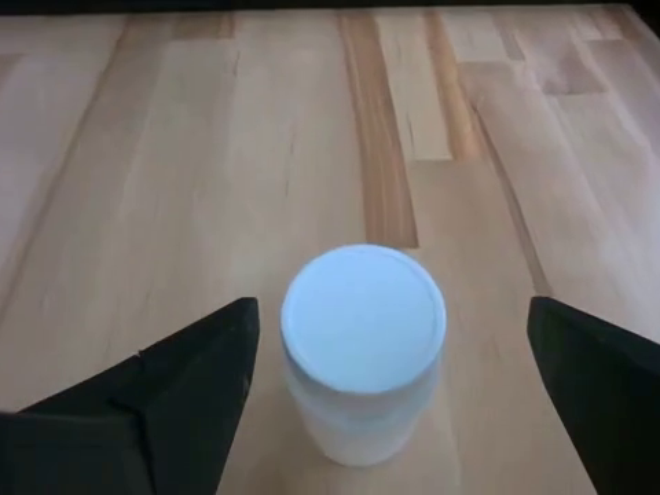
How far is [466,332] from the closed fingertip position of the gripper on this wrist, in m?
0.07

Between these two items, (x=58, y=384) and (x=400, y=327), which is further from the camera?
(x=58, y=384)

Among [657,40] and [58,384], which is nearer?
[58,384]

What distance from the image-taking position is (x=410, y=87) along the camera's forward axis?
250mm

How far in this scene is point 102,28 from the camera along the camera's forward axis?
29.6cm

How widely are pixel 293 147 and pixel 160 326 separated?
0.11 m

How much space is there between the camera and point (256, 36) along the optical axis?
285 millimetres

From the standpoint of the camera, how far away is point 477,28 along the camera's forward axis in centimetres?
28.4

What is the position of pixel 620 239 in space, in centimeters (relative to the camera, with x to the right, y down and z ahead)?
(12.7, -0.3, 18.5)

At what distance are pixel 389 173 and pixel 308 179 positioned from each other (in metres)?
0.04

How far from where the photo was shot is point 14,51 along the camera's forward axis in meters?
0.28

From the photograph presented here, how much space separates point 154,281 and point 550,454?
15.8 cm

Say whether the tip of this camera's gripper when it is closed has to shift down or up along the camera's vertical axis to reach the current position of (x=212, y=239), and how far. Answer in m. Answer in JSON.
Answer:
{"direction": "up", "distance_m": 0.022}

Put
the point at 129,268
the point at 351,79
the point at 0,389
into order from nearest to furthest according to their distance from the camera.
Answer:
the point at 0,389
the point at 129,268
the point at 351,79

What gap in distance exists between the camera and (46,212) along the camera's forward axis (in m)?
0.21

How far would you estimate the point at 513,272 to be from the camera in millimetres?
178

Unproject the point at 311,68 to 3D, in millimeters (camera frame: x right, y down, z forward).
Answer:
(-10, -106, 263)

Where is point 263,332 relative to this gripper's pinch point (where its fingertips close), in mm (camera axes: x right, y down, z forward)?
(-43, 13, 60)

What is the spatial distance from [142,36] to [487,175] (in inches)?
9.09

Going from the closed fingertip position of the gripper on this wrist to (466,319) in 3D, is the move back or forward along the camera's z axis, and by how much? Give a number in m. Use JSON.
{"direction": "forward", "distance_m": 0.059}

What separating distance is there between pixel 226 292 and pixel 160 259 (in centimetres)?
3.4

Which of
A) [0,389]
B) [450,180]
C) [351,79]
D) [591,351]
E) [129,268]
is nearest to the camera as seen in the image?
[591,351]

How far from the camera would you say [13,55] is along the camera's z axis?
0.28 meters

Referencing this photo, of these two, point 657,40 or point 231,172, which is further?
point 657,40

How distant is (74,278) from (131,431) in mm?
151

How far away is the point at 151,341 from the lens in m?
0.17

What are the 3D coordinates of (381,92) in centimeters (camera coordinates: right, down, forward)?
(2.9, -8.7, 24.9)
